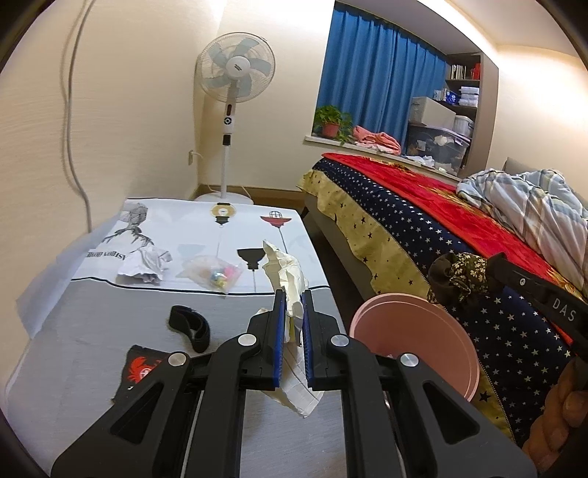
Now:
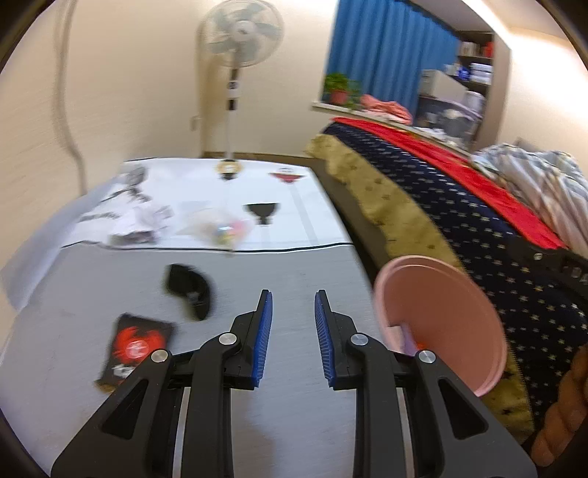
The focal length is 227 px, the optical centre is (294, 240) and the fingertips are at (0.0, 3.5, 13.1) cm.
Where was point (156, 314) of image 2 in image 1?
[161, 347]
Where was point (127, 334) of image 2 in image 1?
[138, 362]
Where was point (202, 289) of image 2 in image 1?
[199, 327]
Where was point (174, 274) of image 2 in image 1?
[176, 313]
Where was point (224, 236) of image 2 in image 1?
[219, 280]
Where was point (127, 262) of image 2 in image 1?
[134, 300]
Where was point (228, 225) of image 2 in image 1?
[222, 271]
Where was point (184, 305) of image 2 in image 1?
[185, 341]
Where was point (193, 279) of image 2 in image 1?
[192, 319]
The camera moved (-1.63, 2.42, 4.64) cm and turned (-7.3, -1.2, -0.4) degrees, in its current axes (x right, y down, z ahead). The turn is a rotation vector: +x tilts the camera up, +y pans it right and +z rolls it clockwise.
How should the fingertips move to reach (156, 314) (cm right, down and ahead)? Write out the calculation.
Match in image 1: (161, 347)
Lens distortion: too large to triangulate
Estimated depth ≈ 19.0 cm
Right of the camera ≈ -13.9 cm
Down from the camera ≈ 7.5 cm
From the fingertips = (right, down, depth) - fingertips = (-13.9, 7.5, 19.0) - (0.0, 3.5, 13.1) = (-13.9, 4.0, 5.9) cm
Is that point where the fingertips would close? no
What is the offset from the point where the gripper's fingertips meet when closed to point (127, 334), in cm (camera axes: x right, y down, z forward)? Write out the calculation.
Match in image 1: (138, 362)
Lens distortion: too large to triangulate
Estimated depth ≈ 15.6 cm
Right of the camera ≈ -15.6 cm
Down from the camera ≈ 8.9 cm
From the fingertips = (right, down, depth) - fingertips = (-15.6, 8.9, 15.6) - (0.0, 3.5, 13.1) = (-15.6, 5.4, 2.5) cm
Is that point where the fingertips would close? no
